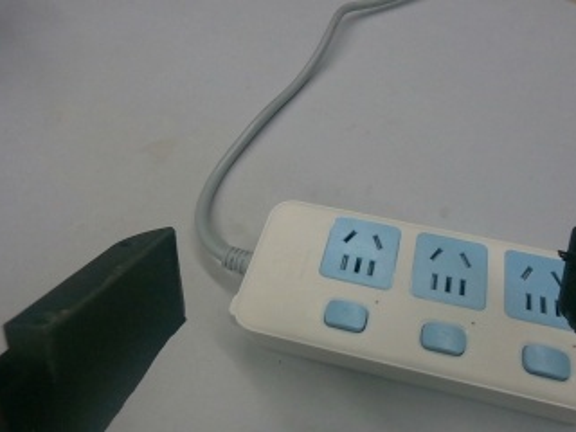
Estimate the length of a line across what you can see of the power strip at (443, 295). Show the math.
Physical size ≈ 7.1 cm
Edge pixels: (421, 383), (459, 235)
Size in pixels = sqrt((459 - 421)^2 + (383 - 235)^2) = 153 px
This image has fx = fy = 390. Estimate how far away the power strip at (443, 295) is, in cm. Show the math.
Distance from the camera = focal length * physical size / size in pixels = 390 * 7.1 / 153 = 18.1 cm
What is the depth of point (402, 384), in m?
0.183
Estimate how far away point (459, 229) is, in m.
0.229
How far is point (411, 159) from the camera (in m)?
0.258
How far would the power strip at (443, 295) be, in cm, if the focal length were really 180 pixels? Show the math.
Distance from the camera = focal length * physical size / size in pixels = 180 * 7.1 / 153 = 8.4 cm
